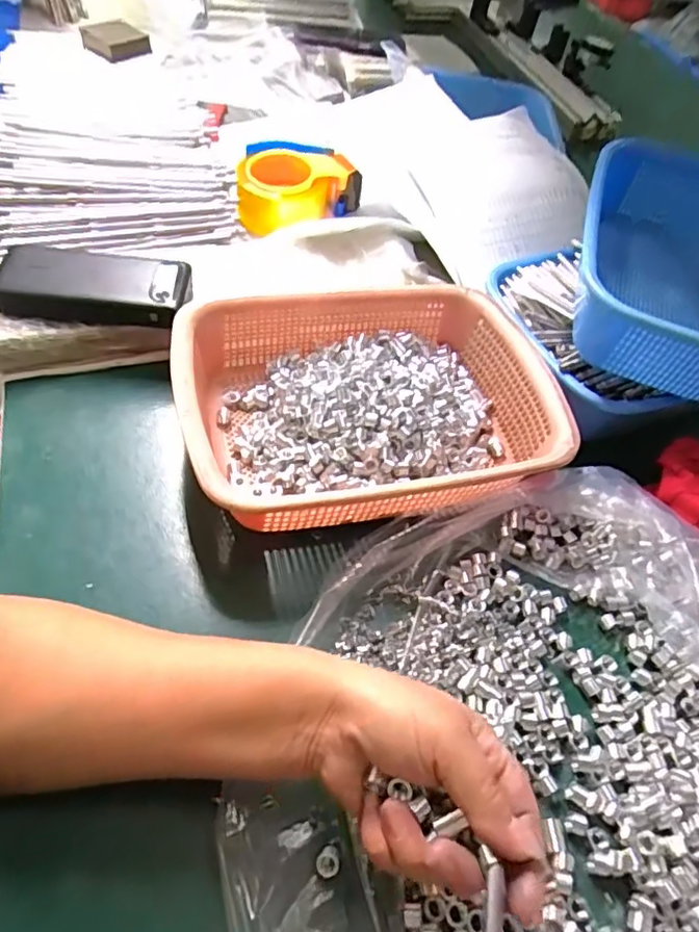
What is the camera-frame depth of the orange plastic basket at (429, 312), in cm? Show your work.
Opposite edges: (179, 425), (563, 394)
Real size across the line of sight ≈ 31.3 cm
Size in the image = √((563 − 179)² + (425 − 394)²) = 385 px
Focal length ≈ 590 px
Distance from the camera = focal length × real size / size in the image = 590 × 31.3 / 385 = 48.0 cm
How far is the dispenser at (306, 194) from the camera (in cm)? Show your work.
Opposite edges: (236, 189), (361, 189)
Real size across the line of sight ≈ 14.9 cm
Size in the image = 361 − 236 = 125 px
Distance from the camera = focal length × real size / size in the image = 590 × 14.9 / 125 = 70.3 cm
